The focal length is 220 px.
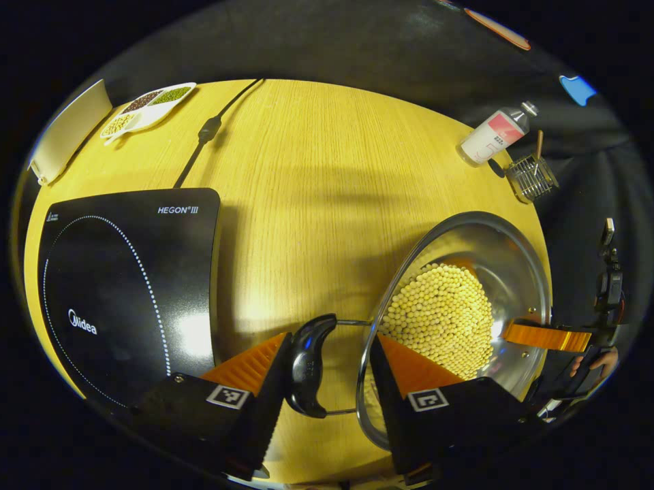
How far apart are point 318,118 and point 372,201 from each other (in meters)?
0.169

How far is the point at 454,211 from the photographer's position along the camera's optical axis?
0.262 metres

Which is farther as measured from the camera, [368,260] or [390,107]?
[390,107]

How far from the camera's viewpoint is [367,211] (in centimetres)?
22.3

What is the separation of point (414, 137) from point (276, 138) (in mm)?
224

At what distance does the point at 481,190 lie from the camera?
0.301 m

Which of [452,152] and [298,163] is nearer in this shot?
[298,163]

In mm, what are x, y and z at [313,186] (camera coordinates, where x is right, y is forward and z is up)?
(-14, 220, 70)

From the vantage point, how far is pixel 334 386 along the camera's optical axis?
157 millimetres

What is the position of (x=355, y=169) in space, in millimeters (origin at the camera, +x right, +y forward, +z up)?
(34, 242, 102)

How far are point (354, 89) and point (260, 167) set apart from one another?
29.9 centimetres

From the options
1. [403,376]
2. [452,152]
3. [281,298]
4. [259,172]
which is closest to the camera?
[403,376]

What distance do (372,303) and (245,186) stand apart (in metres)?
0.179

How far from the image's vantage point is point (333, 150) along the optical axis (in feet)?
0.805

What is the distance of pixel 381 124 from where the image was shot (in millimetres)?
294

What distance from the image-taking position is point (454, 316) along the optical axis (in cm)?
19.3

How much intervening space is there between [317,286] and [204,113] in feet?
0.972

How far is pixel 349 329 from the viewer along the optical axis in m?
0.176

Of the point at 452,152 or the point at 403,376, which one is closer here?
the point at 403,376

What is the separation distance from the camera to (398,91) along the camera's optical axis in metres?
0.326

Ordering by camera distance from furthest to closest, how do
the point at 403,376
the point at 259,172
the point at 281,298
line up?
1. the point at 259,172
2. the point at 281,298
3. the point at 403,376

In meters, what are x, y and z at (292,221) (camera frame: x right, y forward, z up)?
(-0.033, 0.203, 0.025)

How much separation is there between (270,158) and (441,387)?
0.856ft
